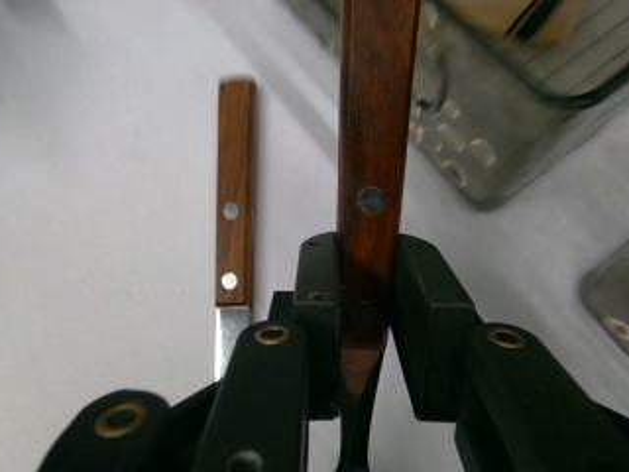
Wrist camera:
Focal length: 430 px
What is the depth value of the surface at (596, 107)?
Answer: Approx. 97 mm
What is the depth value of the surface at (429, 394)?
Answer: Approx. 74 mm
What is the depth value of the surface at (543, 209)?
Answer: Approx. 161 mm
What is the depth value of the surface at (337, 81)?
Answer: Approx. 187 mm
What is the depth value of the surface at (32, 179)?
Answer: Approx. 196 mm
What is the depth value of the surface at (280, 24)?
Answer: Approx. 200 mm
